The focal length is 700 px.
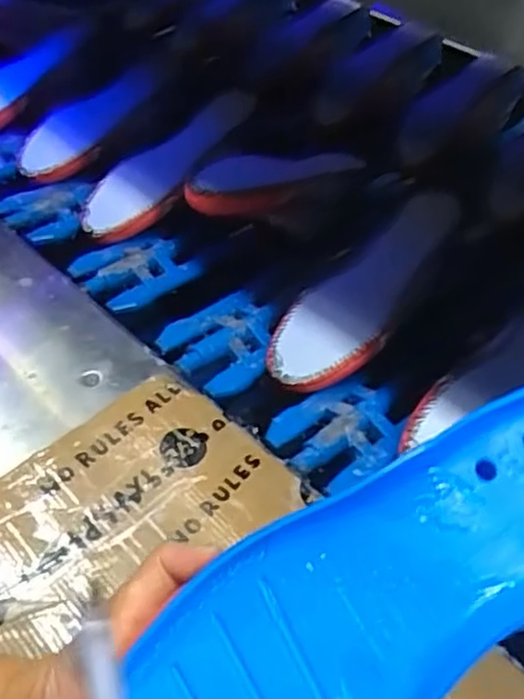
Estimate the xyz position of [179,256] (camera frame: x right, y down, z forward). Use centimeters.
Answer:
(-9.0, -10.1, 74.2)

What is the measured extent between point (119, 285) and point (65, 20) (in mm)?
470

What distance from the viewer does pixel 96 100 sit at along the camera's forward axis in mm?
826

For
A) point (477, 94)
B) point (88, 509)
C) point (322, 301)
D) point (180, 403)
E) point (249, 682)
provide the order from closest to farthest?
point (249, 682) → point (88, 509) → point (180, 403) → point (322, 301) → point (477, 94)

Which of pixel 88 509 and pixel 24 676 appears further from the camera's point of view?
pixel 88 509

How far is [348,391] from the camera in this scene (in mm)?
629

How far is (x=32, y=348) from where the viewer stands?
57.9 centimetres

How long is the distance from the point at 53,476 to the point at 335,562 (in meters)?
0.26

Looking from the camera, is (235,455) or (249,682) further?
(235,455)

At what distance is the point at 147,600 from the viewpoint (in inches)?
11.68

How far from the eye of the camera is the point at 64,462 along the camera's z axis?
49.6 cm

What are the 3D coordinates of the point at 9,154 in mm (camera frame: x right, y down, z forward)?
(-308, -237, 824)

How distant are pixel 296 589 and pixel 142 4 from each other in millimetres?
1024

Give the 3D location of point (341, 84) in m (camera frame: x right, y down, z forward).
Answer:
(0.115, -0.391, 1.022)

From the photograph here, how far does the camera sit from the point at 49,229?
0.75 m

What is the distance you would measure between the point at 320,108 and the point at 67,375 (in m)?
0.63

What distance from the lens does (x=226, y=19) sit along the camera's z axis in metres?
1.13

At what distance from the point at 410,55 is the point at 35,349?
2.429 ft

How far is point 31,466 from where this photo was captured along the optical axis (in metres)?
0.49

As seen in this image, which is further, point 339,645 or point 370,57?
point 370,57

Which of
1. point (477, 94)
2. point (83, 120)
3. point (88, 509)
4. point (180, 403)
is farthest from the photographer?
point (477, 94)

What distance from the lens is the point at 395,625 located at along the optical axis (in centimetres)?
27.7

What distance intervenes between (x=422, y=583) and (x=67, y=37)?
869 millimetres
